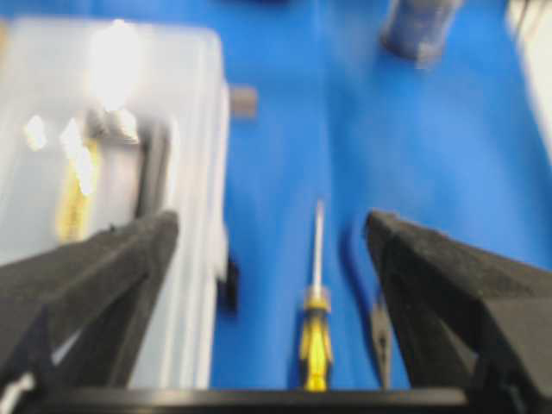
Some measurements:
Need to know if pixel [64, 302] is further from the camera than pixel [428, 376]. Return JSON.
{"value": false}
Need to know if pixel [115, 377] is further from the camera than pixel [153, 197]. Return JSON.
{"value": false}
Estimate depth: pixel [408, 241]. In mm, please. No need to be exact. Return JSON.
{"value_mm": 129}
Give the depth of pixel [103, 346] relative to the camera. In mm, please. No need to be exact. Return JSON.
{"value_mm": 130}
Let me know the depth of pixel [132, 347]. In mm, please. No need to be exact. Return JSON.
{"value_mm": 133}
